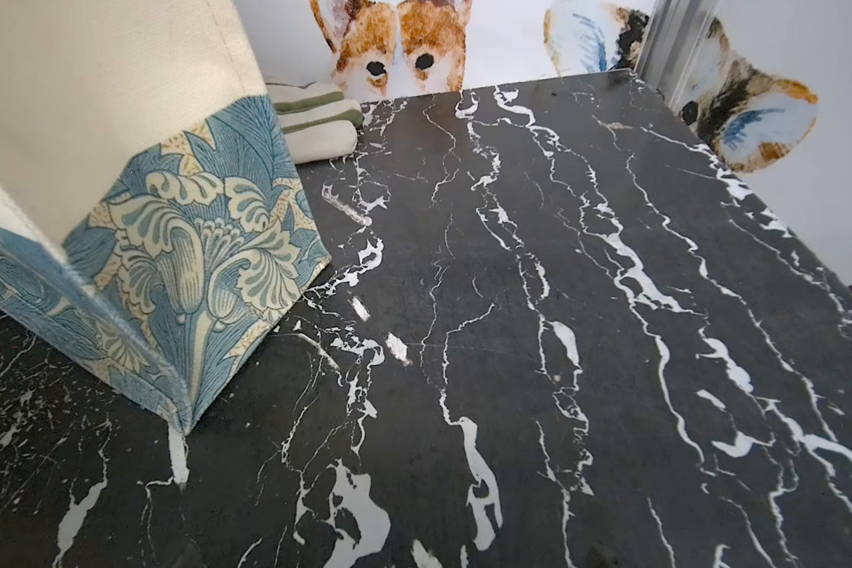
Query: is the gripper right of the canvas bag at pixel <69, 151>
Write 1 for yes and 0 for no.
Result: 1
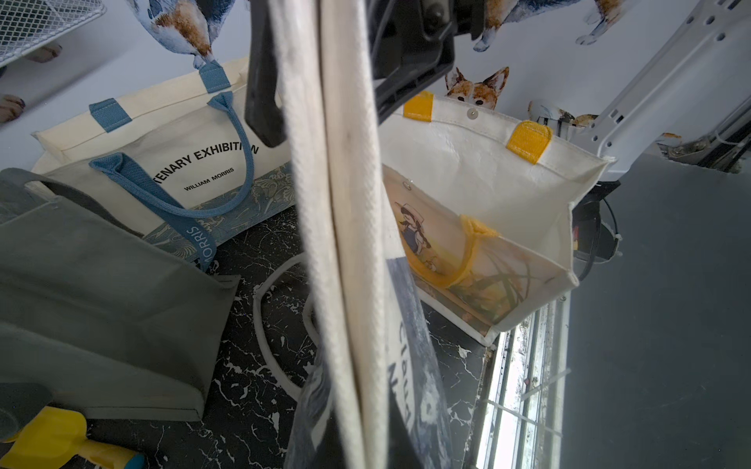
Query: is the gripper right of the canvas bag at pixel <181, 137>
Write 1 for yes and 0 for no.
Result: 1
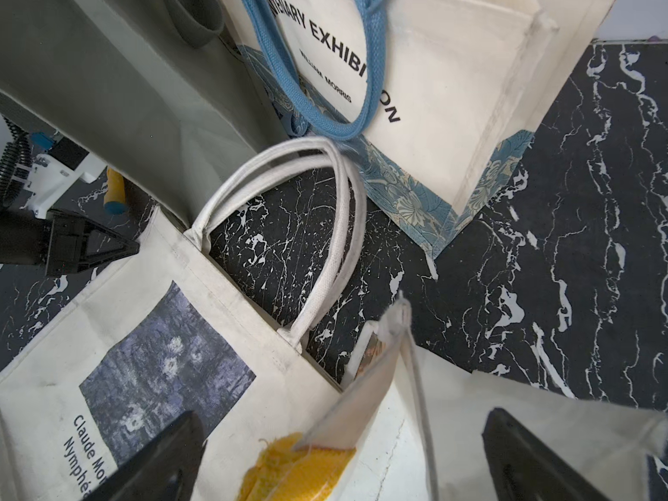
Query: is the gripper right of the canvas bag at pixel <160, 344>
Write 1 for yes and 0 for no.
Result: 1
